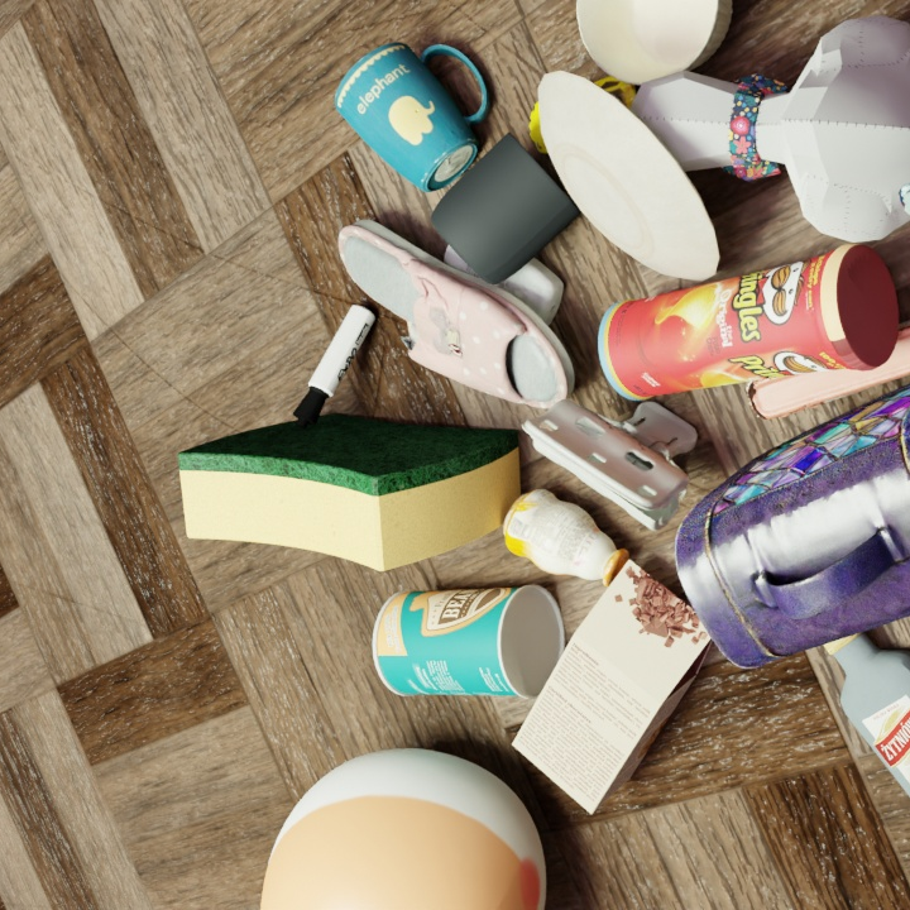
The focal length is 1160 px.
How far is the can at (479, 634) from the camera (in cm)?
105.8
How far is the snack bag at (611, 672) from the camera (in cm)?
100.4
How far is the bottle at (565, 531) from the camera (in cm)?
100.3
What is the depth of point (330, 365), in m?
1.058
